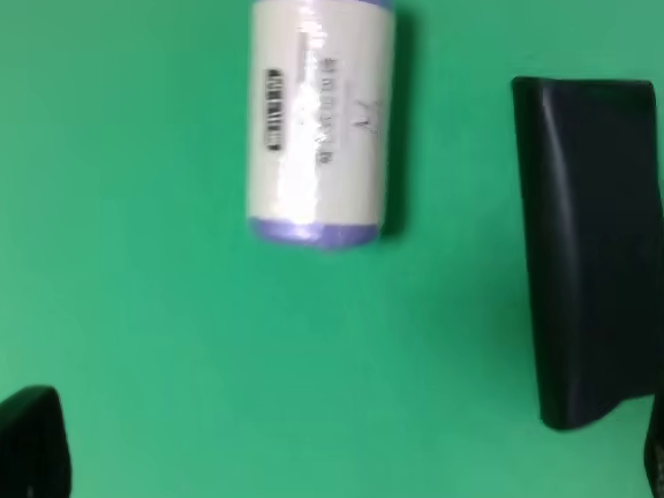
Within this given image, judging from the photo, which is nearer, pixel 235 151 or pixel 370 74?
pixel 370 74

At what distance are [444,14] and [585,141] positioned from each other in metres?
0.089

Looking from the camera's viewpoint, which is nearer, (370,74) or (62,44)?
(370,74)

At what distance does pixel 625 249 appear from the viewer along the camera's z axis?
1.036ft

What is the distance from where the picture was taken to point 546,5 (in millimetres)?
337

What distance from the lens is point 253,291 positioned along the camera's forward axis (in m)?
0.352

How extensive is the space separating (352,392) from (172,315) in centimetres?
10.0

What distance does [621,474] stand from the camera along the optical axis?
0.369 metres

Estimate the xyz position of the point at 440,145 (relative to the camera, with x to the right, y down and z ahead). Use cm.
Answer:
(5.3, -5.1, 34.5)

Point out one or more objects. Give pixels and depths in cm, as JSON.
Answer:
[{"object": "case", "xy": [591, 241], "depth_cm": 31.1}]

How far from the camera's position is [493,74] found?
0.341 m

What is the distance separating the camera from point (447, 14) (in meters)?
0.336

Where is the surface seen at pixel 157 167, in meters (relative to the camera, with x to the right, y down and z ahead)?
(-0.086, -0.040, 0.343)

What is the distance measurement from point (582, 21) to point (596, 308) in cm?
13.7

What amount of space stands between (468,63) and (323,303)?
0.449 ft

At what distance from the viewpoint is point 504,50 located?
33.9 cm

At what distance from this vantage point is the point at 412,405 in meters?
0.362
